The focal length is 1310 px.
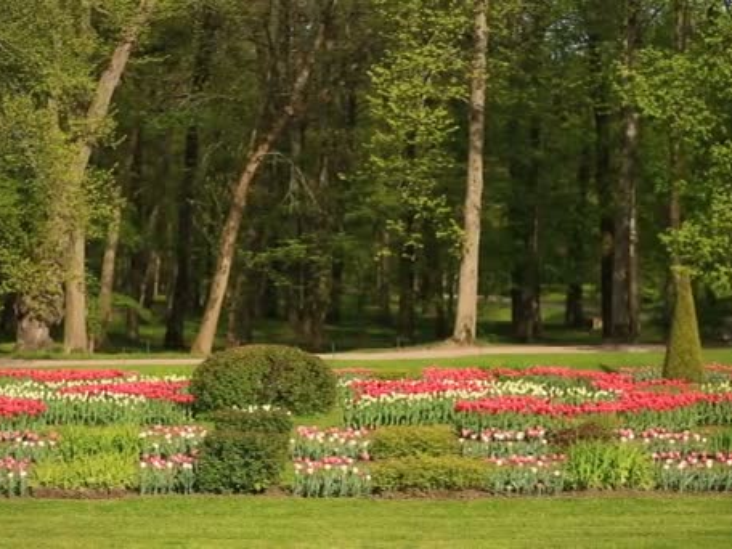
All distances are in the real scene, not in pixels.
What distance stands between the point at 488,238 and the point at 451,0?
1131 cm

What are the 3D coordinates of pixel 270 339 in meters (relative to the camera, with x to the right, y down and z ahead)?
(-3.57, 2.43, 48.86)

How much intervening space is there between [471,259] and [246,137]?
10.9 metres

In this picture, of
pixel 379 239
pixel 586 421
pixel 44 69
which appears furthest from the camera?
pixel 379 239

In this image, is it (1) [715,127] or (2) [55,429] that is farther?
(1) [715,127]

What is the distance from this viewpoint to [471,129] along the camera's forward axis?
32772mm

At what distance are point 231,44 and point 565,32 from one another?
10760 mm

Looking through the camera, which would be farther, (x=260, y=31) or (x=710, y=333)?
(x=710, y=333)

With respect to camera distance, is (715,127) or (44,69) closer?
(44,69)

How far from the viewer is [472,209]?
3227cm

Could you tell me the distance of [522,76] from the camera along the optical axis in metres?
39.1

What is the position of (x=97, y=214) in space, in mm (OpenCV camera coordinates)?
(-5914, -1324, 28741)

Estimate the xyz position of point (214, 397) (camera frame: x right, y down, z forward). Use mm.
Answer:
(-2124, 1719, 18289)

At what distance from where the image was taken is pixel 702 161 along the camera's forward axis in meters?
33.5

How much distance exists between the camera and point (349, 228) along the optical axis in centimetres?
4275

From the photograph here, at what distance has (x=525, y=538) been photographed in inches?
403

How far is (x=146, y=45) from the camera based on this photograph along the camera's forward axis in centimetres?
3690

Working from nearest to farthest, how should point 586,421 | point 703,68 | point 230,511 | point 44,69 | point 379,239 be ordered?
point 230,511
point 586,421
point 44,69
point 703,68
point 379,239

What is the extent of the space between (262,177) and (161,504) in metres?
31.3

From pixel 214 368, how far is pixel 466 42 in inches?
801

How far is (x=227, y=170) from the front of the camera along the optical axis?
4308 centimetres

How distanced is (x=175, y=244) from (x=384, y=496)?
31.4 meters

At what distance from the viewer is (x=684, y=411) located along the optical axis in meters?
17.0
